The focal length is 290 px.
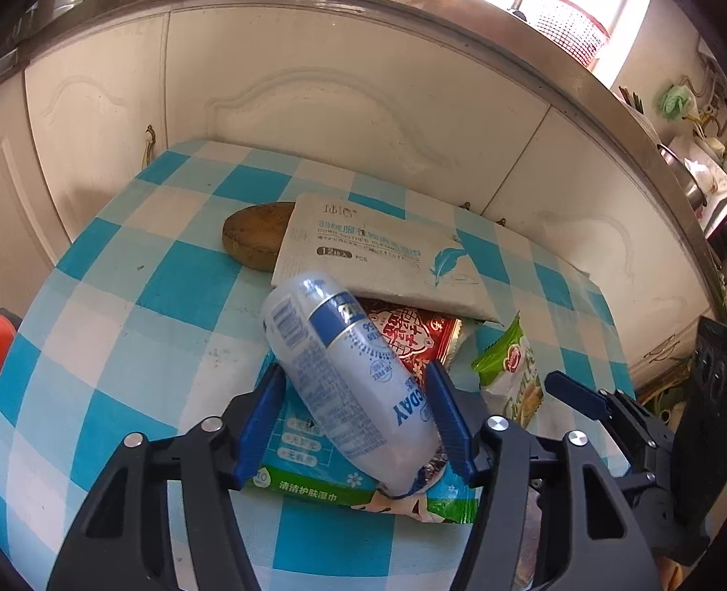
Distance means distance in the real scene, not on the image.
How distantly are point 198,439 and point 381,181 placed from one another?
0.279 metres

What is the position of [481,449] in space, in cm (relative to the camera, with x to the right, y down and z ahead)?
(3.4, 4.4, 6.9)

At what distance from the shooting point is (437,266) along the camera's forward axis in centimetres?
18.0

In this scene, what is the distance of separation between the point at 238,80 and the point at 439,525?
38.8 cm

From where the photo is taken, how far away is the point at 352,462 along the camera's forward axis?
10.3cm

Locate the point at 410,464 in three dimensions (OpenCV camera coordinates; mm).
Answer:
(18, 64, 94)

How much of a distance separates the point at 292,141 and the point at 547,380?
32.1cm

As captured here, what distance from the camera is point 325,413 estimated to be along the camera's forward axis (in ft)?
0.336

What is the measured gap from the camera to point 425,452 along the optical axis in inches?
3.79

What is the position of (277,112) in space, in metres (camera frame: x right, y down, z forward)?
(-0.086, -0.185, 0.240)

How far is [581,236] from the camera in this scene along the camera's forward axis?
0.306 meters

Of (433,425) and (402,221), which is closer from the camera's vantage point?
(433,425)

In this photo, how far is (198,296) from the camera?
15.0 centimetres

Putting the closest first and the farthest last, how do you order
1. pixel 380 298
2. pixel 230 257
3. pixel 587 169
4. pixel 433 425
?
pixel 433 425 → pixel 380 298 → pixel 230 257 → pixel 587 169

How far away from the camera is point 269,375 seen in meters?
0.101

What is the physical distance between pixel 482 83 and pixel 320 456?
30.5 cm

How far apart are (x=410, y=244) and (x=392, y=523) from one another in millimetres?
168

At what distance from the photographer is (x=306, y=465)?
0.349ft

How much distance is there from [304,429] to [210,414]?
1.88 inches

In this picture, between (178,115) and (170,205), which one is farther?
(178,115)

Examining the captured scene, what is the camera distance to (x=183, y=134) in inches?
9.97

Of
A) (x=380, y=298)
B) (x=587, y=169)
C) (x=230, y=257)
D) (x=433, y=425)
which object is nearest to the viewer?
(x=433, y=425)

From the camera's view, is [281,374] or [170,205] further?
[170,205]
